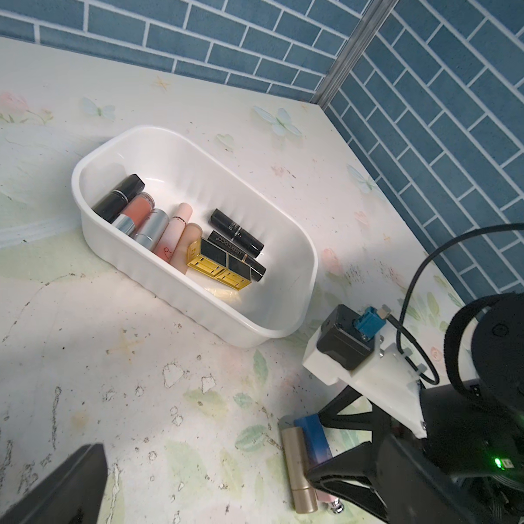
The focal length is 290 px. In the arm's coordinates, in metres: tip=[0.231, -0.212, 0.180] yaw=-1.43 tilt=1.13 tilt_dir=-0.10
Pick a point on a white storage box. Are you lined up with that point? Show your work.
White storage box: pixel (278, 308)
Spot straight below the gripper: (135, 476)
Offset right in the picture ≈ 0.130 m
Offset up in the picture ≈ 0.160 m
Picture right, in the arm's axes = (cos(yaw), sin(yaw)) = (cos(-1.43), sin(-1.43)) = (0.140, -0.990)
Picture up, in the arm's axes = (-sin(yaw), cos(yaw)) = (0.990, 0.140)
Move = offset right × picture right + offset up × picture up = 0.130 × (0.140, -0.990) + 0.160 × (0.990, 0.140) = (0.177, -0.106) m
Goal = tip + move = (0.231, -0.212) + (0.177, -0.106) = (0.408, -0.318) m
Distance to move = √(0.177² + (-0.106)²) = 0.206 m
Lined up (within 0.02 m)? 0.206 ≥ 0.02, so no
